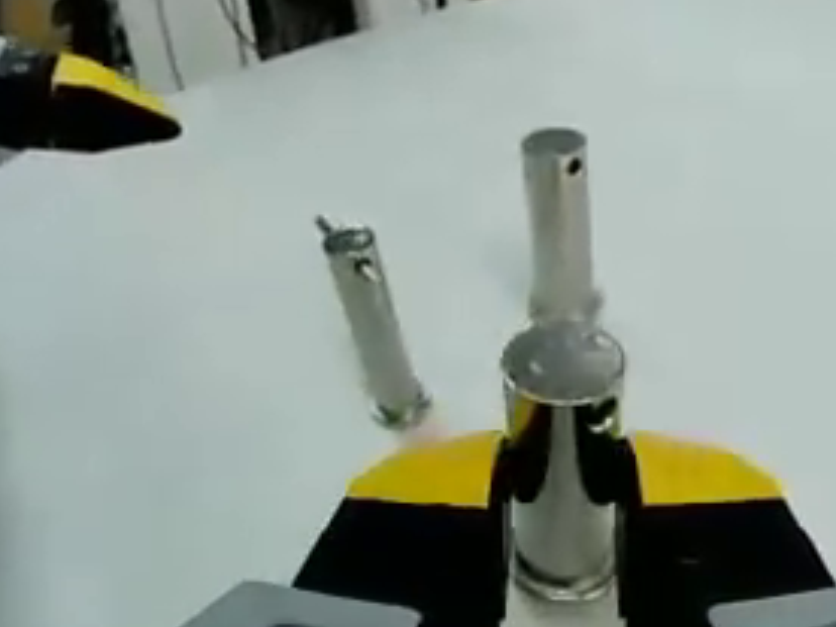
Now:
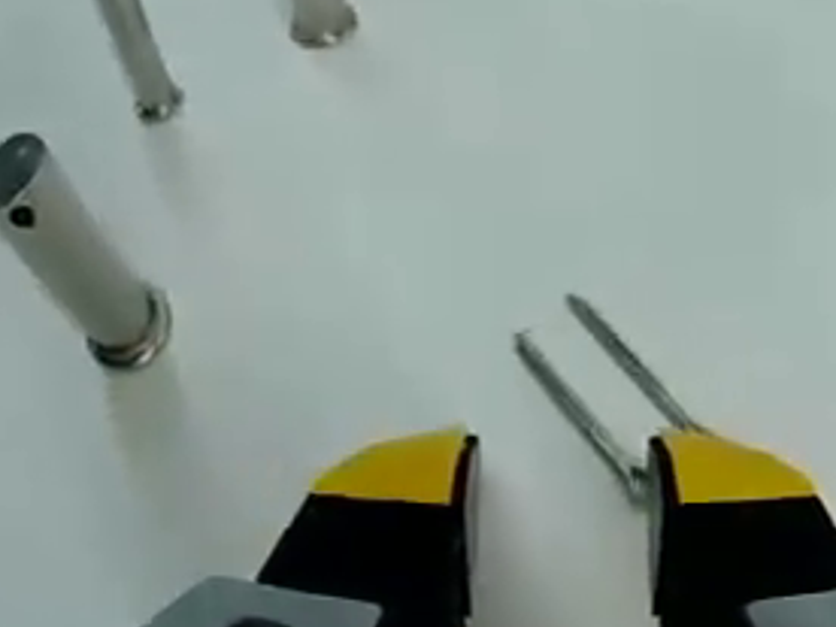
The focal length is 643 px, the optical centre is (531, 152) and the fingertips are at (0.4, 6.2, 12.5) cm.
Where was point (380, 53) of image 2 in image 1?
[633, 326]
